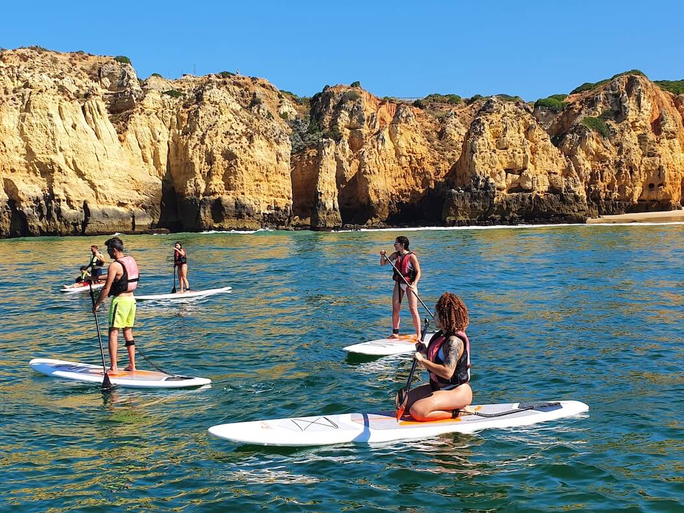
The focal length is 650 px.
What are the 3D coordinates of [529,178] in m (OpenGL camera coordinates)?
(17.75, 7.43, -63.41)

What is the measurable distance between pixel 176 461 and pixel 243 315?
9841 millimetres

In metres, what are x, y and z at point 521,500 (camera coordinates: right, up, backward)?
(1.72, -2.36, -6.45)

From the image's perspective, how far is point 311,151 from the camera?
2771 inches

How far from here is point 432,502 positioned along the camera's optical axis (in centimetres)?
639

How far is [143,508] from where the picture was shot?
6128 mm

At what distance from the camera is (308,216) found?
7115 centimetres

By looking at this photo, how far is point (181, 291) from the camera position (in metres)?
21.0

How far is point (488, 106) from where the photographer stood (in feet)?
212

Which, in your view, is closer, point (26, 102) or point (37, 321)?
point (37, 321)

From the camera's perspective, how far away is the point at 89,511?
19.9ft

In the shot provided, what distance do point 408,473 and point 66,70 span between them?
6528 cm

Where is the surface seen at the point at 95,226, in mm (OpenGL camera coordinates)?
(-21458, 2617, -54783)

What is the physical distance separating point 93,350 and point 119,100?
2235 inches

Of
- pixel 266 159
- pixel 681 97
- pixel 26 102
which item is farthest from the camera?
pixel 681 97

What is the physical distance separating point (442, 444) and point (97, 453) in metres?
4.15

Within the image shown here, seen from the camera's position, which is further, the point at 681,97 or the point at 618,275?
the point at 681,97

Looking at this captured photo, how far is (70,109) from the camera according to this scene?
183ft

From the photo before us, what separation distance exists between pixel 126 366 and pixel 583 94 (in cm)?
7618

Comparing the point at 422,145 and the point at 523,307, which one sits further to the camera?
the point at 422,145

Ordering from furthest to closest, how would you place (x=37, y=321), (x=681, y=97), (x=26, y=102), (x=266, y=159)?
(x=681, y=97) → (x=266, y=159) → (x=26, y=102) → (x=37, y=321)

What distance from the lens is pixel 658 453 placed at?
299 inches

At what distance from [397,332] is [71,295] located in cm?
1302
